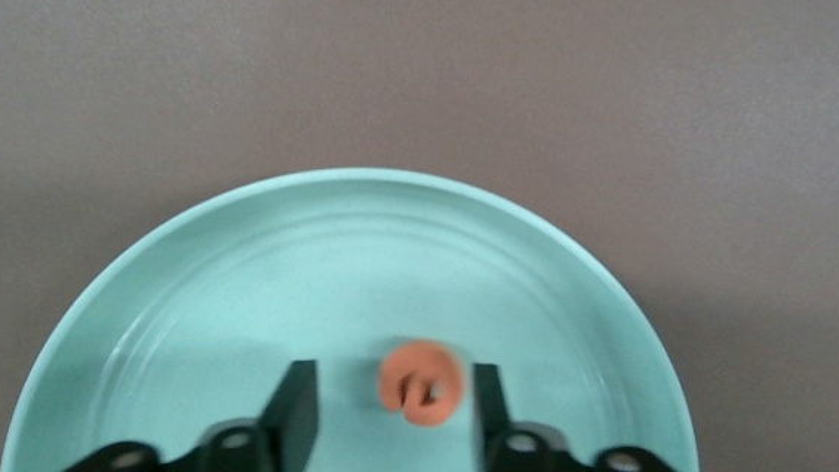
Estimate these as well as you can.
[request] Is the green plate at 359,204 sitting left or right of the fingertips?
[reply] To reach the green plate at 359,204, the hand has to go left.
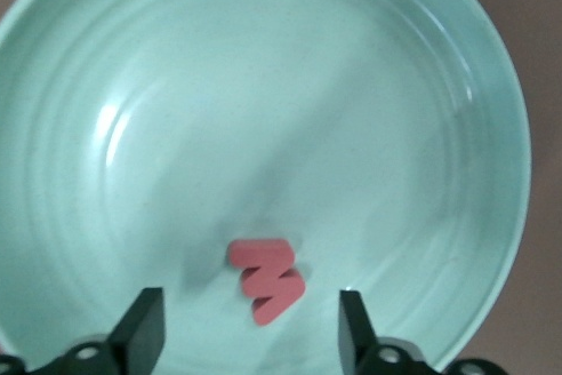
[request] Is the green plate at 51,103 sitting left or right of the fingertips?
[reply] To reach the green plate at 51,103, the hand has to go left.
